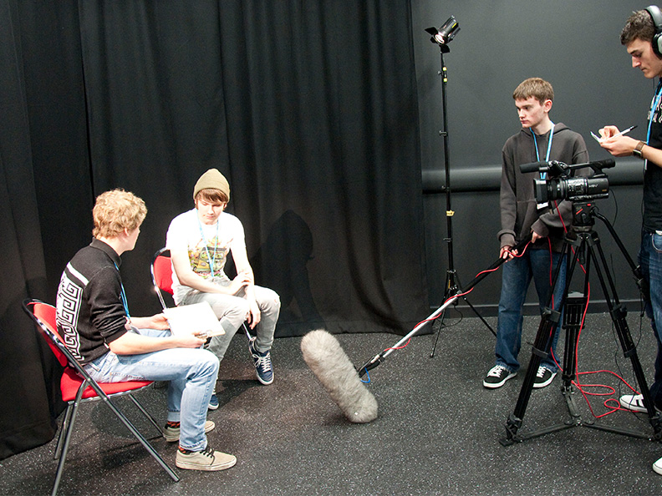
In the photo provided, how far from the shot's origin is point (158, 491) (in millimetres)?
2263

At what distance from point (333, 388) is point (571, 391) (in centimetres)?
111

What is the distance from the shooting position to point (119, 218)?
2248mm

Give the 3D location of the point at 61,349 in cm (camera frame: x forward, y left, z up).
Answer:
(213, 100, -38)

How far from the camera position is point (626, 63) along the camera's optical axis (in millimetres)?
3934

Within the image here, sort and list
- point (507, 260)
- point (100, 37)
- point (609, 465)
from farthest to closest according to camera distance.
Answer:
1. point (100, 37)
2. point (507, 260)
3. point (609, 465)

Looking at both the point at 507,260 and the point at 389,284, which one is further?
the point at 389,284

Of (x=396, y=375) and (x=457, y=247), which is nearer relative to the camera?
(x=396, y=375)

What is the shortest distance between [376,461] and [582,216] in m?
1.33

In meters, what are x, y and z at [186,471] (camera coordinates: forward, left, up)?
(2.39, 0.61, -0.94)

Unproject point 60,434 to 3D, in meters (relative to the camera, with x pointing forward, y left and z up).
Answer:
(2.52, 1.19, -0.83)

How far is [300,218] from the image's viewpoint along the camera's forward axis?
4.13 meters

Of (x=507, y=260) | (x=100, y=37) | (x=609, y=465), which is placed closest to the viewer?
(x=609, y=465)

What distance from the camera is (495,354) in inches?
131

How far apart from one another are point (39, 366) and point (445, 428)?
1949 millimetres

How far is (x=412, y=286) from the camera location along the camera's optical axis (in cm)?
406

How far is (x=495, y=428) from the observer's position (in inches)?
101

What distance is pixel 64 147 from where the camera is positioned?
139 inches

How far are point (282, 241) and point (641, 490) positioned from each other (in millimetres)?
2728

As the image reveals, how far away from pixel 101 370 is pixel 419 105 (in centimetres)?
288

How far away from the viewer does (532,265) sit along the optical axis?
290 cm

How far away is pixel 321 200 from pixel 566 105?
191 centimetres

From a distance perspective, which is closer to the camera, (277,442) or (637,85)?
(277,442)
